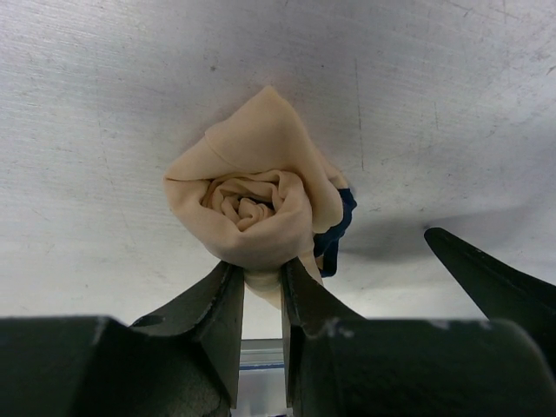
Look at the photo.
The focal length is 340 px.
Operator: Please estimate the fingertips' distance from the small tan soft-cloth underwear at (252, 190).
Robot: roughly 42 millimetres
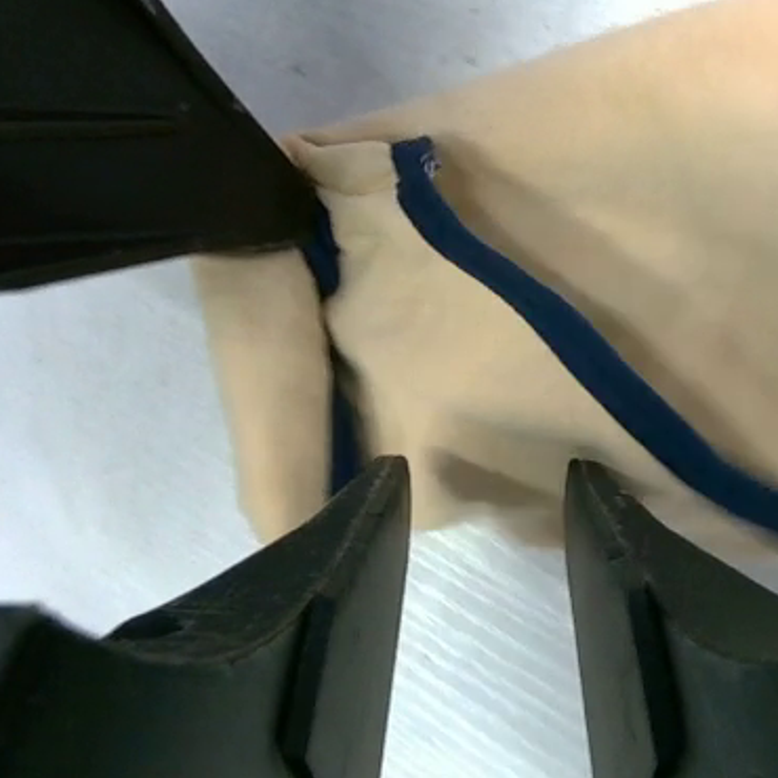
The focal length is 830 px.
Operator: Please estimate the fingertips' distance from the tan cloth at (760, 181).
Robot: roughly 73 millimetres
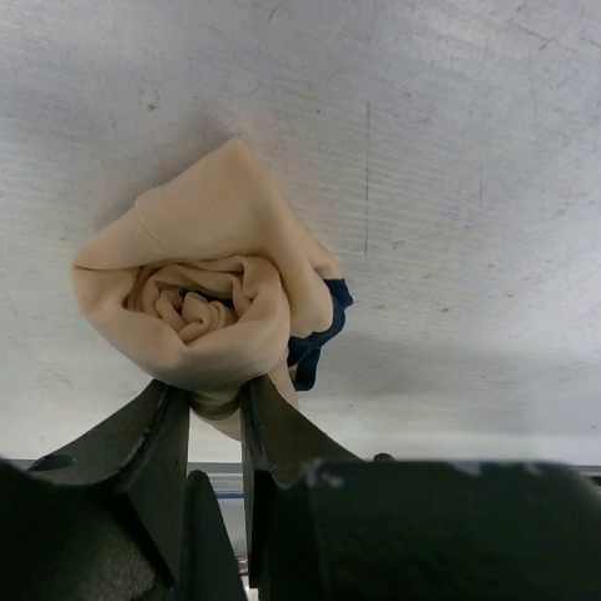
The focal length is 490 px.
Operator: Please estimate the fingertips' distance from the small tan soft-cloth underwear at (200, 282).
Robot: roughly 39 millimetres
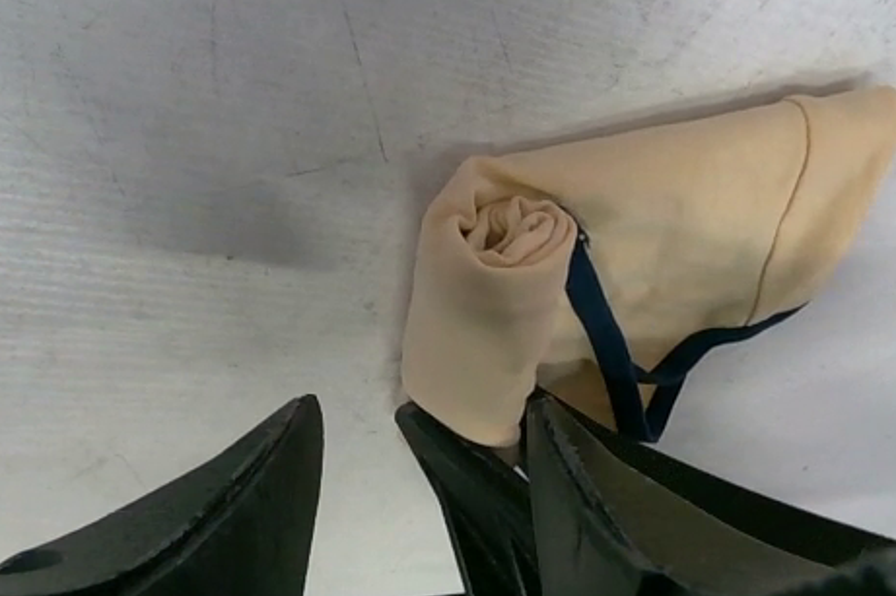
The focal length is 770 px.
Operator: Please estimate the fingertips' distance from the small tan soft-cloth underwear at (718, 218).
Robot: roughly 85 millimetres
